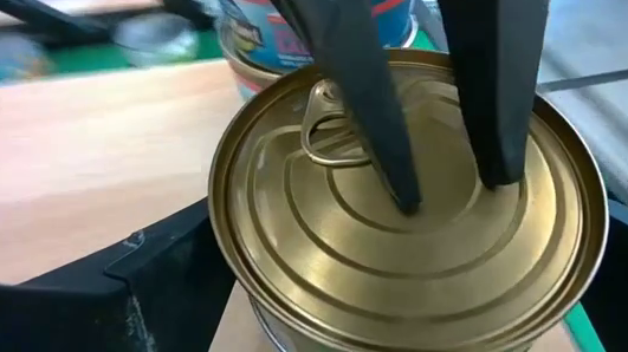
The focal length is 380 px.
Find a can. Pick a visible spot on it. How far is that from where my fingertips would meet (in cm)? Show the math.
Where the fingertips would meet: at (408, 205), depth ≈ 10.9 cm
Can: at (459, 276), depth ≈ 7.3 cm
Ahead = object depth − fingertip depth = 7.3 − 10.9 = -3.6 cm
Right of the fingertips ≈ 0.6 cm
Down from the fingertips ≈ 0.8 cm
Distance = √(ahead² + right² + down²) = √((-3.6)² + 0.6² + 0.8²) = 3.7 cm
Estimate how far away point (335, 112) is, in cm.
9.7
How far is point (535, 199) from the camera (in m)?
0.082
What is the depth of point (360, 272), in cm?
7.4
